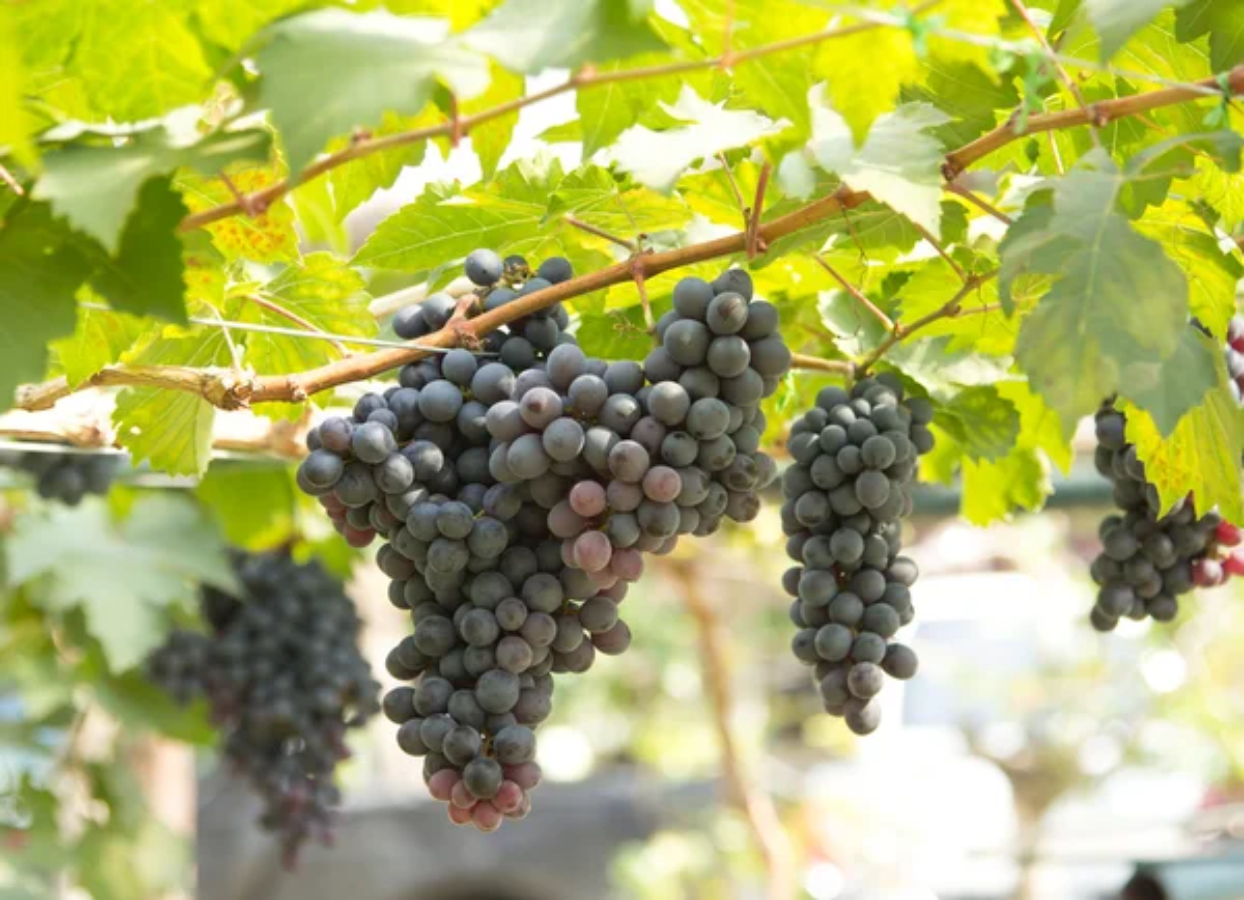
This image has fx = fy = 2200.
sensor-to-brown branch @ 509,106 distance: 85.4 centimetres.
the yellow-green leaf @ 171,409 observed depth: 107.3 centimetres.
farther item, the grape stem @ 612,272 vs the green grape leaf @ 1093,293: The grape stem.
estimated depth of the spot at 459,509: 92.1 centimetres.
